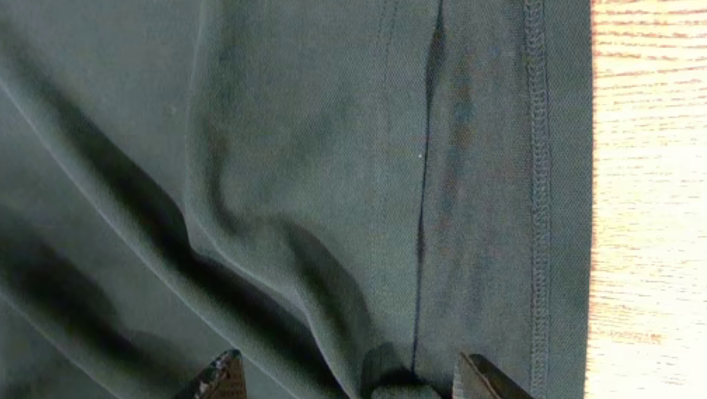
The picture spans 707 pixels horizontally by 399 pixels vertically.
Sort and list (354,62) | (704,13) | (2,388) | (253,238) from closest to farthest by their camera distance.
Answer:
(704,13), (354,62), (253,238), (2,388)

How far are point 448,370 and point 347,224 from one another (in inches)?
2.82

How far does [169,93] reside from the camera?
209 mm

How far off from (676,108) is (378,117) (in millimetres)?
98

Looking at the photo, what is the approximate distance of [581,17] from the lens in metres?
0.144

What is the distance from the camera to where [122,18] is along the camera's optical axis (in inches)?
8.32

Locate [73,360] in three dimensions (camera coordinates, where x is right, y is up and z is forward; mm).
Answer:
(-161, -92, 260)

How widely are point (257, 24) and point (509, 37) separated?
0.326ft

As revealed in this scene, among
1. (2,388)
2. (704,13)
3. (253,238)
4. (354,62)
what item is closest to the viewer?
(704,13)

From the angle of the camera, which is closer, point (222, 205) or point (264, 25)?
point (264, 25)

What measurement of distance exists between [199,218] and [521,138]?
0.468ft

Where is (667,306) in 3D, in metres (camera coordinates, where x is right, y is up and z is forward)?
(0.105, -0.036, 0.149)

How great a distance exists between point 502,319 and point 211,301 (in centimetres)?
13.0

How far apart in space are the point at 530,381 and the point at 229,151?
0.508 feet

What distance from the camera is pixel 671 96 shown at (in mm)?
139

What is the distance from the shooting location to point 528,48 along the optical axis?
15.1 cm

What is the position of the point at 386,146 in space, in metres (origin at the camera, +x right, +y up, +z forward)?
(0.013, 0.020, 0.175)

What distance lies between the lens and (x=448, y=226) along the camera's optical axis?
6.77 inches

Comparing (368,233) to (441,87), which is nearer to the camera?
(441,87)

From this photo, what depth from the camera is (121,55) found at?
215 mm

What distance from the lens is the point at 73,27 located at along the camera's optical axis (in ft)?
0.732

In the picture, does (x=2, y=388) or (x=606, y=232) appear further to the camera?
(x=2, y=388)

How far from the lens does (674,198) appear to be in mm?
143
